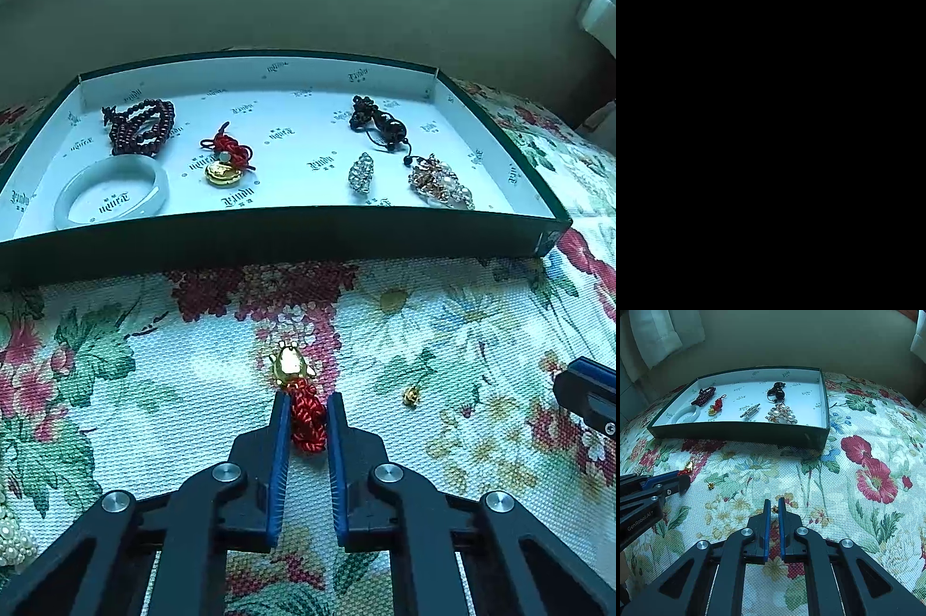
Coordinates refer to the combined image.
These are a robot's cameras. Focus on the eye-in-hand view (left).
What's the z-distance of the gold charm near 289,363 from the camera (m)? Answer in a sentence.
The gold charm near 289,363 lies at roughly 0.134 m from the camera.

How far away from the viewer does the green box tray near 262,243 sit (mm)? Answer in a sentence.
Looking through the camera, the green box tray near 262,243 is about 149 mm away.

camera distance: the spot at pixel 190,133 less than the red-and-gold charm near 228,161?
No.

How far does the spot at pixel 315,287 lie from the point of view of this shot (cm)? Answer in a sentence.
Measured from the camera, the spot at pixel 315,287 is 16.0 cm away.

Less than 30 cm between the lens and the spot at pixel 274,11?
No.

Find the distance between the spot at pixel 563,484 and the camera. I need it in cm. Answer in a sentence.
From the viewpoint of this photo, the spot at pixel 563,484 is 11.8 cm away.

